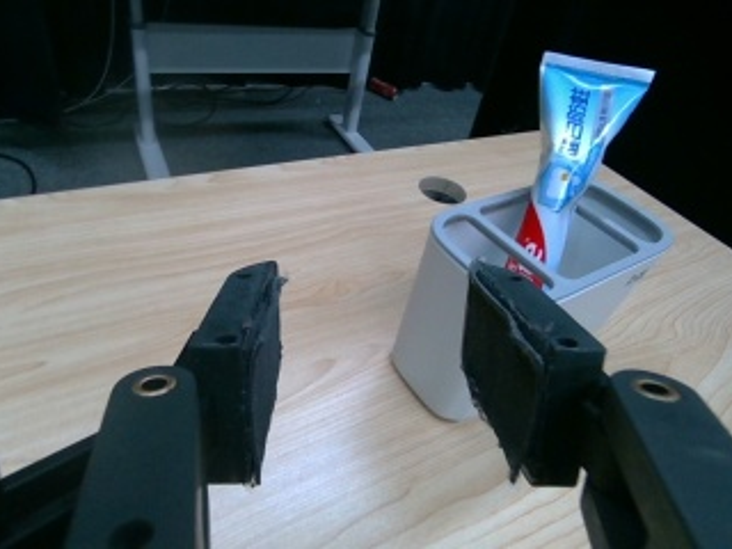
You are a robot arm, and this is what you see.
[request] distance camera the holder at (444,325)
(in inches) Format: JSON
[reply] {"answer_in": 10.8}
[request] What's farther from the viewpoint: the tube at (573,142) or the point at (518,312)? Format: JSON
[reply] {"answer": "tube at (573,142)"}
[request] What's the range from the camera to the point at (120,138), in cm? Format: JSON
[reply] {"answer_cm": 159.2}
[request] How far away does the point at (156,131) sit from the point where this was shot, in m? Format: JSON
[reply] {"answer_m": 1.659}
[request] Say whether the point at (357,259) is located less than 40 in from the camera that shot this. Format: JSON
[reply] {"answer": true}
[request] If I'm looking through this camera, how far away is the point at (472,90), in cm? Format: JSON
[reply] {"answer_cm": 254.1}
